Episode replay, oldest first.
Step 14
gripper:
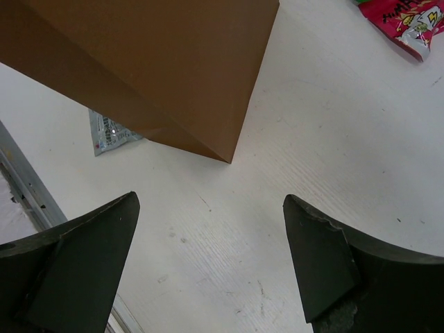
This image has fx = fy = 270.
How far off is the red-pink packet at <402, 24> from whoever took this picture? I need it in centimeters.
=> Approx. 29.0 cm.
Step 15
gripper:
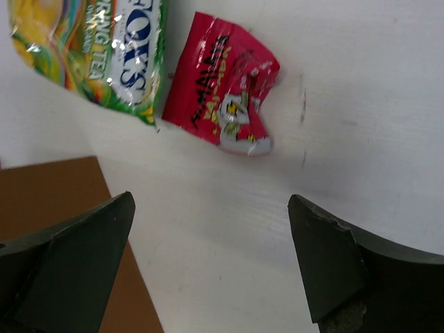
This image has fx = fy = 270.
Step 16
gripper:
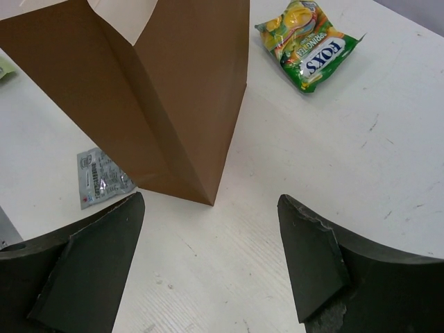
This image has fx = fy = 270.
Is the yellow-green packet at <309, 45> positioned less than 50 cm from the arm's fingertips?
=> Yes.
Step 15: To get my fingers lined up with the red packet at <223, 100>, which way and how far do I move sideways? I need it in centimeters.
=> Right: 0.7 cm.
